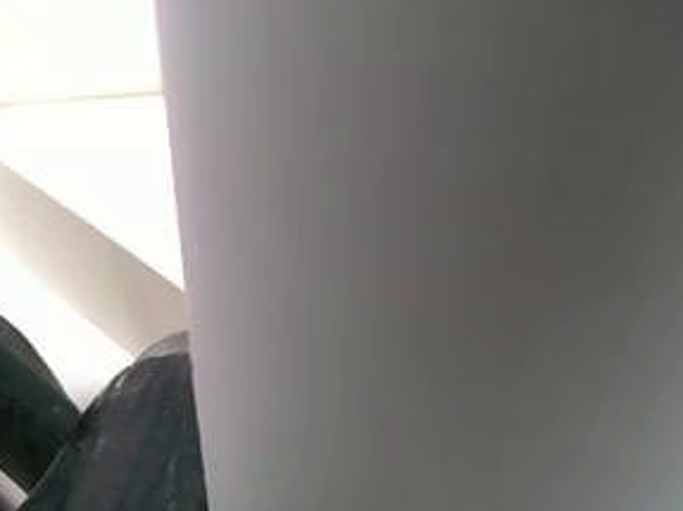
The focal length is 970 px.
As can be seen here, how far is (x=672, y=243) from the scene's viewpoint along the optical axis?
49 mm

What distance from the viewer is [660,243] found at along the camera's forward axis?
1.94 inches

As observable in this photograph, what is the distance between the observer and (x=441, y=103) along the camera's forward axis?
47 mm

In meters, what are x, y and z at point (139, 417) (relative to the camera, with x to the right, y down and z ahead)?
(-0.014, 0.011, 0.067)

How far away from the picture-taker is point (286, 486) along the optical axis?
0.182 feet

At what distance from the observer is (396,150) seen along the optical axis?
0.049 metres

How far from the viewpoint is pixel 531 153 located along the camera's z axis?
0.047 m

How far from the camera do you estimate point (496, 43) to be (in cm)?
4.5

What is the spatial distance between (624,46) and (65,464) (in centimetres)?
4.4

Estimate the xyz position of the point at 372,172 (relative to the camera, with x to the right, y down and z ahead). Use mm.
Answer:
(2, -4, 51)

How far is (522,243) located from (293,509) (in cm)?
2.0

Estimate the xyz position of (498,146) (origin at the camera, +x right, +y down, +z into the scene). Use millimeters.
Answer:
(8, -5, 48)

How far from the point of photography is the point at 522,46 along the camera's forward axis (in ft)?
0.147

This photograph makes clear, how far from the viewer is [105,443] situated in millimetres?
65
